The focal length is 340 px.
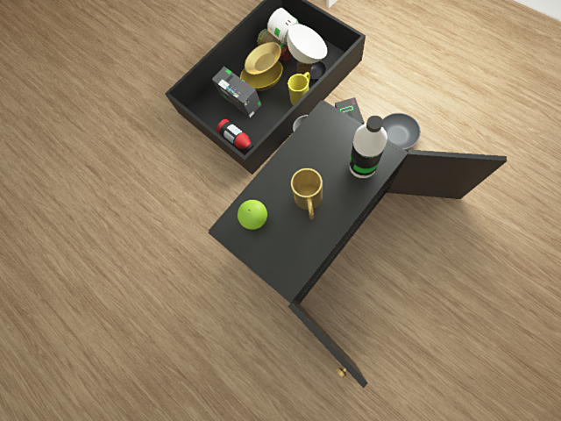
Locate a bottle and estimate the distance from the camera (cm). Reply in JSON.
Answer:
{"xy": [234, 135], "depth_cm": 116.2}

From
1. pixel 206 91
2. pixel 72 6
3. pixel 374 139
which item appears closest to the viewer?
pixel 374 139

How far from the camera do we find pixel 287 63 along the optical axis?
1.29 m

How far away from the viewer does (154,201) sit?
1189 mm

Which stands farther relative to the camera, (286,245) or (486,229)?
(486,229)

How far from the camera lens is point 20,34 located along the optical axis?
4.952 feet

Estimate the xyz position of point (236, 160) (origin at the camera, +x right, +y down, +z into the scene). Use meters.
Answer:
(-0.155, -0.177, 1.174)

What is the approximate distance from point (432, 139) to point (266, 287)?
2.429 feet

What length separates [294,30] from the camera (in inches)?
45.25

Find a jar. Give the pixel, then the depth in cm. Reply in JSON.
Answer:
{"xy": [280, 24], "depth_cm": 116.4}

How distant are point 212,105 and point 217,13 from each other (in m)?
0.45

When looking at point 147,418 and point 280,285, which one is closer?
point 280,285

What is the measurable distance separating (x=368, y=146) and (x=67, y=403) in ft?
3.78

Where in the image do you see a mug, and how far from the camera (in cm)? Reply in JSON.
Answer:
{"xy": [298, 85], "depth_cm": 120.9}

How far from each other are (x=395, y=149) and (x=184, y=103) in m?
0.81

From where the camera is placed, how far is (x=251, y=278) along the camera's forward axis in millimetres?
1069

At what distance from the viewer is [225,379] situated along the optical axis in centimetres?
99.2

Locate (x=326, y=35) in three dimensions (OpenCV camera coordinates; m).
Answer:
(0.175, -0.663, 1.271)

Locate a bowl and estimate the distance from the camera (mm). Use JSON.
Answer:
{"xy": [317, 70], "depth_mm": 1256}

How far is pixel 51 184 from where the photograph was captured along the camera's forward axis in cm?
126.0

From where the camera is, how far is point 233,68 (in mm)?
1310
